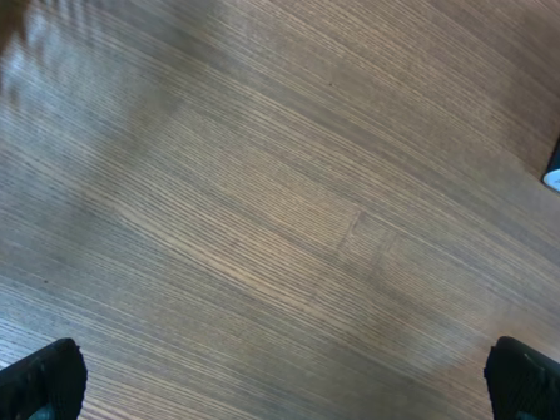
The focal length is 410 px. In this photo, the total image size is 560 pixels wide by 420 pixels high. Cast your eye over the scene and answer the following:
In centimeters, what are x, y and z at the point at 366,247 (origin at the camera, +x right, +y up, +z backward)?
(7.1, -3.1, -33.4)

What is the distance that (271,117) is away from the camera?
1.049 feet

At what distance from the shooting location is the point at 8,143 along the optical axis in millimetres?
283

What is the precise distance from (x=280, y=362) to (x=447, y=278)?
0.16 meters

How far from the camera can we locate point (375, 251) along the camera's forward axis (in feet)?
1.10

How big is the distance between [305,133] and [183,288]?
0.15 meters

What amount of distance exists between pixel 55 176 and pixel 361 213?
0.758ft

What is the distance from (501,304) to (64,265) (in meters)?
0.36

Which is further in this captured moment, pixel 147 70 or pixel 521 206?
pixel 521 206

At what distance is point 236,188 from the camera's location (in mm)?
314

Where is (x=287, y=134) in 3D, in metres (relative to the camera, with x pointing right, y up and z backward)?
(0.006, 0.059, -0.322)

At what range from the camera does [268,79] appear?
320mm

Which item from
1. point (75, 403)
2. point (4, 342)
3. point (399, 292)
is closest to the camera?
point (75, 403)

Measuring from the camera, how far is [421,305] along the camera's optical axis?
343 millimetres

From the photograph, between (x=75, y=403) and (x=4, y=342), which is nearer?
(x=75, y=403)

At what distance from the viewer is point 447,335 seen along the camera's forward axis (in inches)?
13.70

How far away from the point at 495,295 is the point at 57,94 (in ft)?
1.28

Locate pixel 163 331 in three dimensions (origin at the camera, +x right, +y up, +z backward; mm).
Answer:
(-86, -90, -302)

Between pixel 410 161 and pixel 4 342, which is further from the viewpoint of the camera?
pixel 410 161

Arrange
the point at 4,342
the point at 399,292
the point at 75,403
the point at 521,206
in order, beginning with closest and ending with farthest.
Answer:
1. the point at 75,403
2. the point at 4,342
3. the point at 399,292
4. the point at 521,206

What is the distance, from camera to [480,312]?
355mm

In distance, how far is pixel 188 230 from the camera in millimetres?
306

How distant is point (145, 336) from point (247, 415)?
100mm
